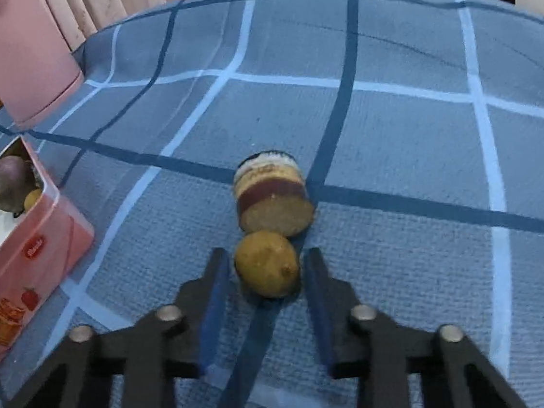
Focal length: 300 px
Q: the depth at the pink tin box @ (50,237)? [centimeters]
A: 13.8
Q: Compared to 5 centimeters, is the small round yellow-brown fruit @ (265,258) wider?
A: no
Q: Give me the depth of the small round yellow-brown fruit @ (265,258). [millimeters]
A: 112
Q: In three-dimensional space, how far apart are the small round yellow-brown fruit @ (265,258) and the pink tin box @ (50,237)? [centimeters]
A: 12.7
